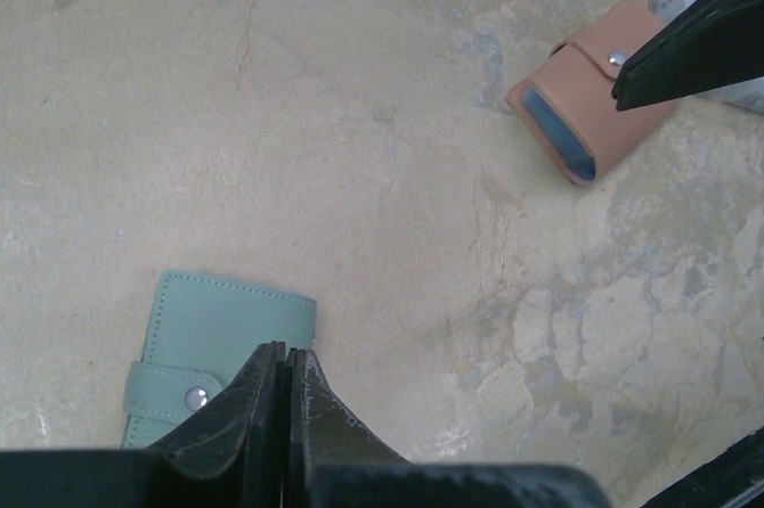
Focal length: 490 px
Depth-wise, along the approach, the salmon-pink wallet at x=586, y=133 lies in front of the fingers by 6.3 inches.
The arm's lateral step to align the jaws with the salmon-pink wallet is 6.3 inches to the right.
